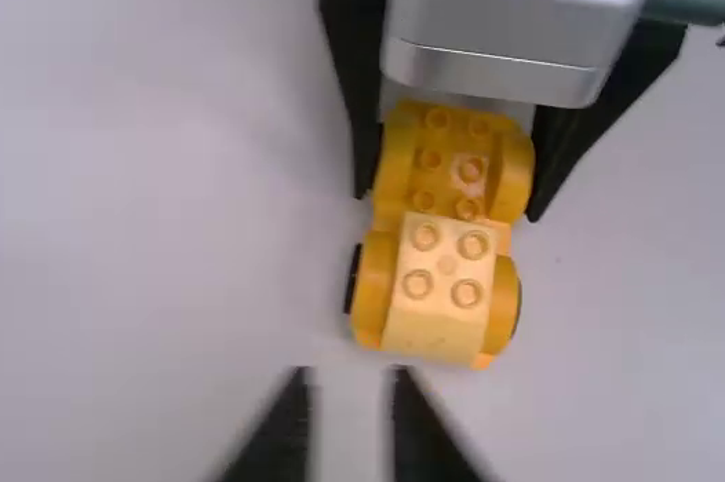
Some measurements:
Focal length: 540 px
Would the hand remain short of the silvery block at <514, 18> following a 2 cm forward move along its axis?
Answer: yes
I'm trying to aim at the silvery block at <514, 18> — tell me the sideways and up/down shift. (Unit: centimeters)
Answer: 3.1 cm to the right / 5.9 cm up
